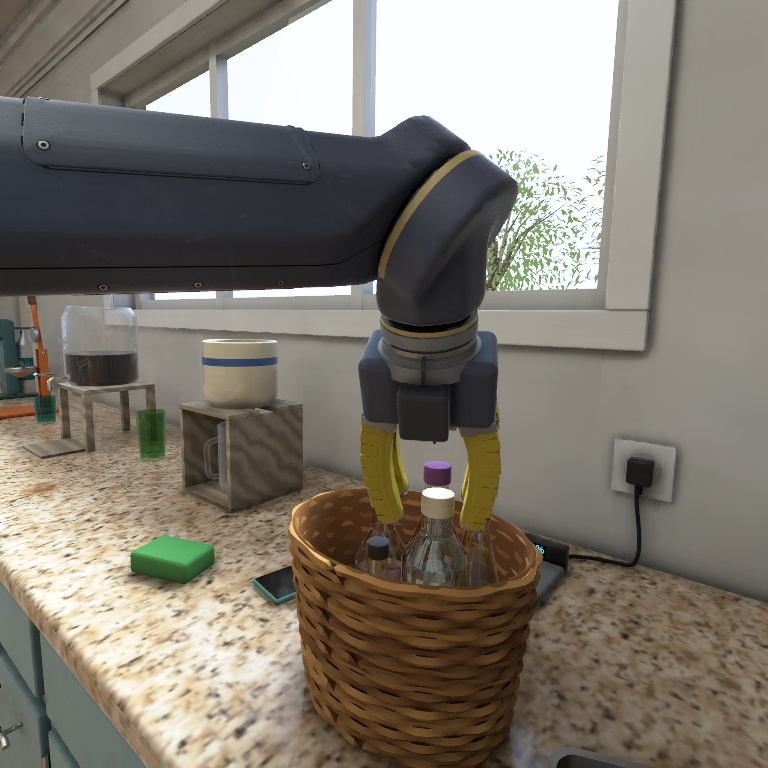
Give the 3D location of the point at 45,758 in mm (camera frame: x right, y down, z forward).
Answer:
(-530, 586, 749)

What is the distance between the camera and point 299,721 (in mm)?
443

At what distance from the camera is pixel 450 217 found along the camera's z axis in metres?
0.23

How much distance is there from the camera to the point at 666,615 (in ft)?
2.01

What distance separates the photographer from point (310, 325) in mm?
1150

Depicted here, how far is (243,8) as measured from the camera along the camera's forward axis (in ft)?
4.21

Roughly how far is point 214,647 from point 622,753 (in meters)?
0.42

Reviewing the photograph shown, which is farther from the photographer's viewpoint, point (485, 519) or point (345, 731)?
point (345, 731)

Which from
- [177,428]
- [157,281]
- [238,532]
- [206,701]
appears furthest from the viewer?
[177,428]

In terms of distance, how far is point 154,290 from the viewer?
0.21 m

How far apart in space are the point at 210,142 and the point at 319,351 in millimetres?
970

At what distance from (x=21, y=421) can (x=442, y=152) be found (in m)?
1.92

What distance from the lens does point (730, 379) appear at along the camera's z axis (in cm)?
65.5

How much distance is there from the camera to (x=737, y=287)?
641 millimetres

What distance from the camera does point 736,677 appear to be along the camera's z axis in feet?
1.67

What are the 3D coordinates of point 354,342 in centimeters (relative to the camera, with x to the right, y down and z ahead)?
(-6.7, -9.4, 108.7)

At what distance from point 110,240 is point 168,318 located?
1526mm

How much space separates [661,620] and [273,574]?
0.51 meters

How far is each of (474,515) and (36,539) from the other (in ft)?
2.57

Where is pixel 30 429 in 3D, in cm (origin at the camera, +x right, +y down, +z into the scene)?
(-113.8, 14.7, 154.1)

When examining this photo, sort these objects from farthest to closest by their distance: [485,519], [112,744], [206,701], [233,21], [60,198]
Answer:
[233,21] → [112,744] → [206,701] → [485,519] → [60,198]

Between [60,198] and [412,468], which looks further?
[412,468]

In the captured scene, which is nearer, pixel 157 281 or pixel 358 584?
pixel 157 281
